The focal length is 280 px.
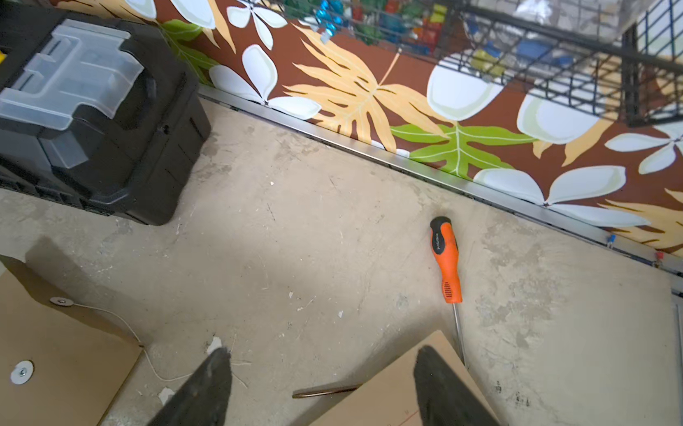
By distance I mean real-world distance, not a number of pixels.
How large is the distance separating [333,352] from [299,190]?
22.1 cm

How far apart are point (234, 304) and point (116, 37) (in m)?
0.324

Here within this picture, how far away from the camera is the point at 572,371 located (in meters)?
0.374

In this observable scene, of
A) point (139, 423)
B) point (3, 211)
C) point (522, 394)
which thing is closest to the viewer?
point (139, 423)

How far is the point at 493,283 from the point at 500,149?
176 millimetres

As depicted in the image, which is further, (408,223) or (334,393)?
(408,223)

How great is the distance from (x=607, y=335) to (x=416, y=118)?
0.366 m

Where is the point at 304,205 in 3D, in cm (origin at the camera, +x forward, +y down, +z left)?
(42.6, -1.2, 5.8)

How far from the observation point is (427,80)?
0.355 m

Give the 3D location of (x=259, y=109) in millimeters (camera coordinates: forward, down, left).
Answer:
(500, -180, 153)

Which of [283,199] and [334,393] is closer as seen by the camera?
[334,393]

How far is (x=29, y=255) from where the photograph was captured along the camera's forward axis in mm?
368

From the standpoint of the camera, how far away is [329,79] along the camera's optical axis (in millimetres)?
409

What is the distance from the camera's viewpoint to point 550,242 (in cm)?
43.4

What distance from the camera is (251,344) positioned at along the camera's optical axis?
353 millimetres

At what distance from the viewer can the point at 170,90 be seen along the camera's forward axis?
33.2cm

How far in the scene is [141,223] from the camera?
377mm

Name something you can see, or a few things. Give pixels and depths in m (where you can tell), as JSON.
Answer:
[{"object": "thin white string", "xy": [131, 329]}, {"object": "orange-handled screwdriver", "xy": [447, 265], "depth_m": 0.384}]
